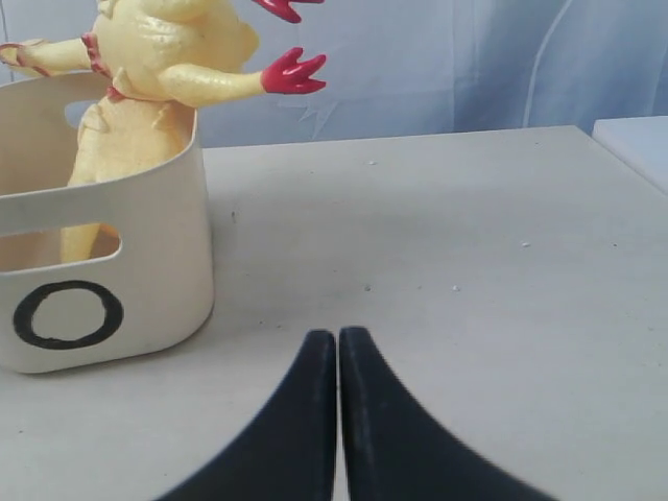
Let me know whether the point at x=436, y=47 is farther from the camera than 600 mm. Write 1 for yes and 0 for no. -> 1
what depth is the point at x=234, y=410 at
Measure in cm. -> 33.8 cm
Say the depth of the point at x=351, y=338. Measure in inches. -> 4.5 in
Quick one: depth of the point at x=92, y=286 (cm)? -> 33.2 cm
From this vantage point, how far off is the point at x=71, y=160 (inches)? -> 21.2 in
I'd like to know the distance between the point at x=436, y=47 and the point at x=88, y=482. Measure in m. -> 0.706 m
